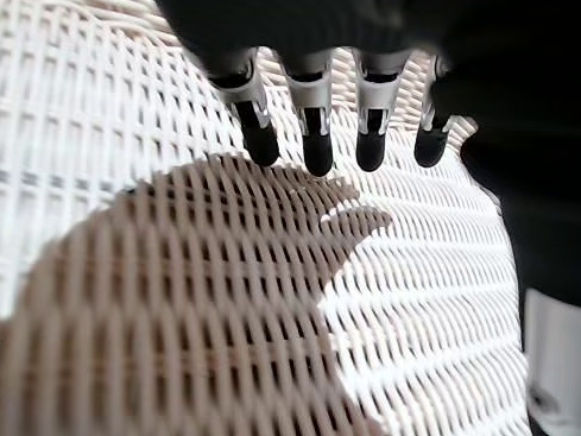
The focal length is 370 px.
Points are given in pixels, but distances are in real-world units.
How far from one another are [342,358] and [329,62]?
0.090 meters

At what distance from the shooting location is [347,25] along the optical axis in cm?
7.2

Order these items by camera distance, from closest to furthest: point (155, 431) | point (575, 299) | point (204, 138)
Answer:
point (575, 299)
point (155, 431)
point (204, 138)

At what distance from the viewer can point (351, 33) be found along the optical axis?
74 millimetres

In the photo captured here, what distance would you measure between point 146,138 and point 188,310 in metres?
0.064

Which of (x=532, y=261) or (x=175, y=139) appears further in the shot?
(x=175, y=139)

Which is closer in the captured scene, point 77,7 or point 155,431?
point 155,431

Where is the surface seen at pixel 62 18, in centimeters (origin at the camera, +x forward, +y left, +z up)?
(14.8, 7.9, 6.9)

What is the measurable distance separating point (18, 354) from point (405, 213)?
16.5 cm

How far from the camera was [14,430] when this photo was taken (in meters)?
0.074

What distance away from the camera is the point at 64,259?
0.098 meters

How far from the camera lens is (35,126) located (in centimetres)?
11.7

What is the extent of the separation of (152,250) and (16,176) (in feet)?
0.123

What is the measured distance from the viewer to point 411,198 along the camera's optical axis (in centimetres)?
20.5

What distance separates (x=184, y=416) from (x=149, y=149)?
8.7cm

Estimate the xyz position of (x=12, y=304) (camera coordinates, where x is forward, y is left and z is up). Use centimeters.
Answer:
(8.8, 6.2, -2.0)

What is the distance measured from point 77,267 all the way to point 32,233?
13 millimetres

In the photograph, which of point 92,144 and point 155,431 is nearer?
point 155,431

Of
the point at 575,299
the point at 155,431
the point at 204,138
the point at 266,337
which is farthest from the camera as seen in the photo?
the point at 204,138

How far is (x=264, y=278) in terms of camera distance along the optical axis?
12.2 cm

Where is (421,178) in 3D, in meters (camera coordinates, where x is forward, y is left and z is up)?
(0.223, -0.079, 0.023)

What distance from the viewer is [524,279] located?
6.0 centimetres

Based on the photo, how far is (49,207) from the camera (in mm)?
105
